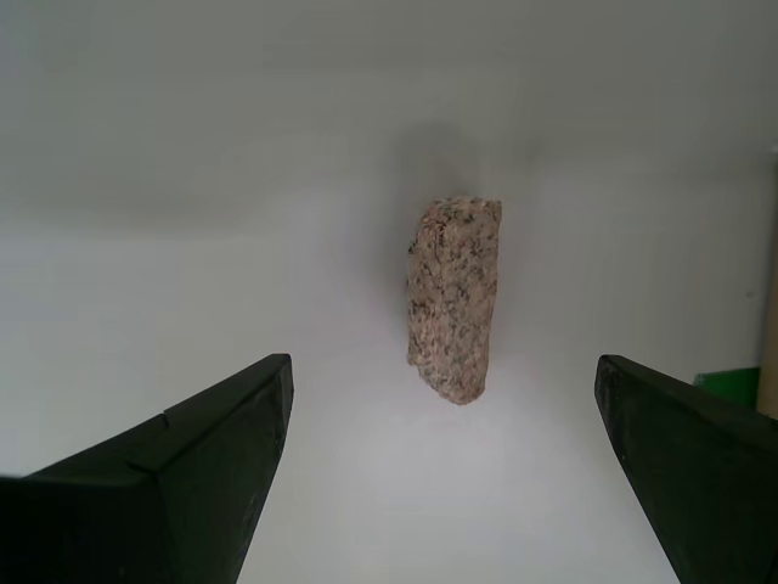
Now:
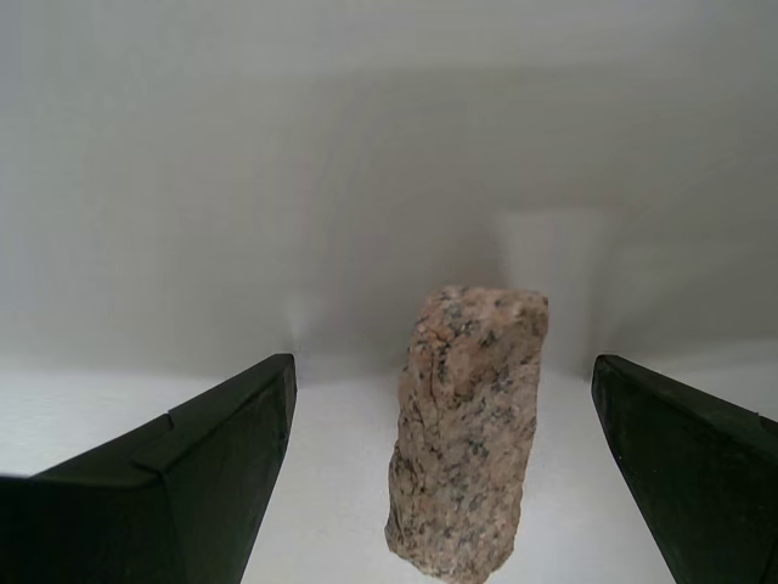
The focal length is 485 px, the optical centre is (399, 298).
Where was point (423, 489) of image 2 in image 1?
[433, 314]
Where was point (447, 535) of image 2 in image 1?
[446, 353]
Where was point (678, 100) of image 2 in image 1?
[572, 88]
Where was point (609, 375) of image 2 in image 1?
on the gripper
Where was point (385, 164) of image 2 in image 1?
[391, 128]
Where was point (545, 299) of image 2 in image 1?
[499, 201]
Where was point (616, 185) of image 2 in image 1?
[538, 142]
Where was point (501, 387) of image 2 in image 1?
[476, 253]
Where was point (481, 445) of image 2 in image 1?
[465, 291]
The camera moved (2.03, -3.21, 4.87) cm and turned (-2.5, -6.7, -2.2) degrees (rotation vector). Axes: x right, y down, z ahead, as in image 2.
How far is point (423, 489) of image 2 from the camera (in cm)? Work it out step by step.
In image 1: (433, 314)
Lens distortion: small
With the camera's turn undone = (433, 314) rotated by (2.5, 6.7, 2.2) degrees = (490, 295)
Parallax in y = 295 − 489 = -194 px
Pixels from centre = 295 − 298 = -3 px
Depth = (focal length × move down − pixels from centre × move ahead) / parallax = (485 × (-3.21) − (-3) × 4.87) / (-194) = (-1556.85 − (-14.61)) / (-194) = -1542.24 / (-194) = 7.9 cm
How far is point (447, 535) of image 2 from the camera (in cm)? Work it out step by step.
In image 1: (446, 353)
Lens distortion: small
With the camera's turn undone = (446, 353) rotated by (2.5, 6.7, 2.2) degrees = (502, 335)
Parallax in y = 335 − 535 = -200 px
Pixels from centre = 335 − 298 = 37 px
Depth = (focal length × move down − pixels from centre × move ahead) / parallax = (485 × (-3.21) − 37 × 4.87) / (-200) = (-1556.85 − 180.19) / (-200) = -1737.04 / (-200) = 8.7 cm
